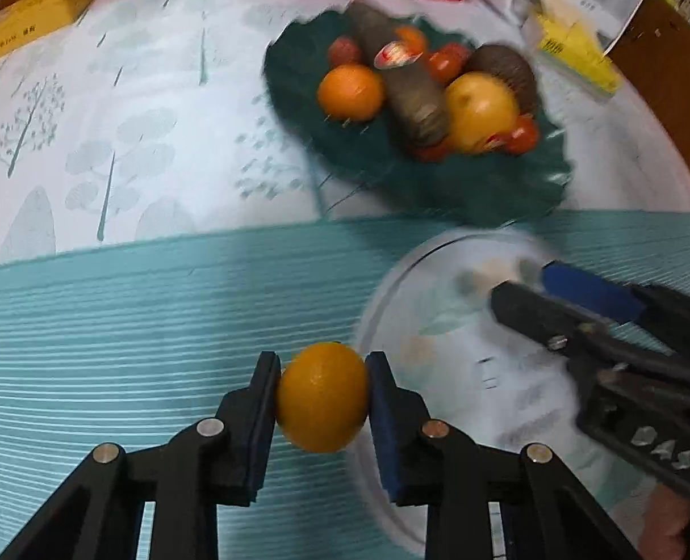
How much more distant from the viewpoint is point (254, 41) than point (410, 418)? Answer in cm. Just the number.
16.3
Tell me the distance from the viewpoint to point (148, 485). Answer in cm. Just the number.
5.8
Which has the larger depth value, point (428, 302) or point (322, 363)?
point (428, 302)
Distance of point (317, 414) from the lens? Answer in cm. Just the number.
9.3
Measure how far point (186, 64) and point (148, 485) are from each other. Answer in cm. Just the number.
28.5
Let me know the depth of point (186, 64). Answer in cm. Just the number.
22.0
